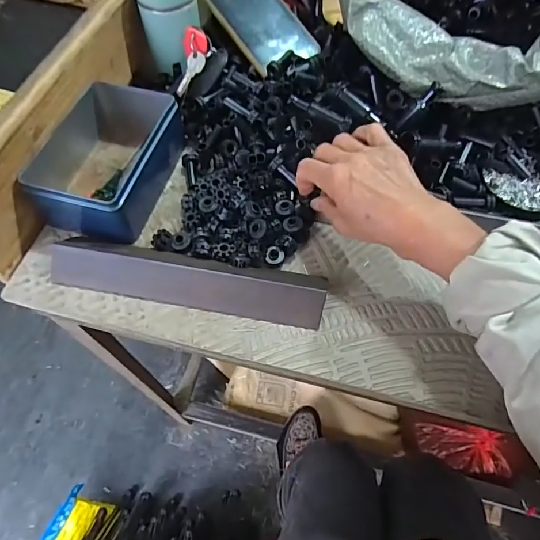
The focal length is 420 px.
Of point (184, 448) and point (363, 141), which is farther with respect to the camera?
point (184, 448)

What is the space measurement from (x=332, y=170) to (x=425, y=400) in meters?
0.195

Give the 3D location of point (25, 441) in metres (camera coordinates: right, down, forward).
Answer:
(-0.633, 0.443, 1.109)

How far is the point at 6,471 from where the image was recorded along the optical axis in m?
1.076

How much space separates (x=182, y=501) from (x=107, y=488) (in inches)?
7.41

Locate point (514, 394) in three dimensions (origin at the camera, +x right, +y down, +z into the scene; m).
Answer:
(0.153, 0.078, 0.263)

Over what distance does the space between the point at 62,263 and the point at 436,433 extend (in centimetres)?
88.7

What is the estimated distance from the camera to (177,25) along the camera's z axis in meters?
0.468

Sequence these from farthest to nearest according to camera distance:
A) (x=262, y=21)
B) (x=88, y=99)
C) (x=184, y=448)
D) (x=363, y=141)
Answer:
(x=184, y=448) > (x=262, y=21) > (x=88, y=99) > (x=363, y=141)

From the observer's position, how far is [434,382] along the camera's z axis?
33.7 centimetres

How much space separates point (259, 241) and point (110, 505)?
92.7cm

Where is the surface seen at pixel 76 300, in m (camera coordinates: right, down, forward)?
(-0.170, 0.027, 0.371)

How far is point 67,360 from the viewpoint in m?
1.206

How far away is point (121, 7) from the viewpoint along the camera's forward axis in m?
0.447

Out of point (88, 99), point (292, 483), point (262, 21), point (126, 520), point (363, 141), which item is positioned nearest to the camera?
point (363, 141)

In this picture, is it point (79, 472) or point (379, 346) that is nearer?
point (379, 346)

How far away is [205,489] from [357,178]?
3.141 ft

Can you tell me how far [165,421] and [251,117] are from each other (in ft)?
2.987

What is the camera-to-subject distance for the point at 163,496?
101.7cm

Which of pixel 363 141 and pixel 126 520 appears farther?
pixel 126 520

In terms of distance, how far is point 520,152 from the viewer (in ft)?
1.436

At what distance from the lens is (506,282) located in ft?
0.860

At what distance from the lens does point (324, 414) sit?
3.272 feet
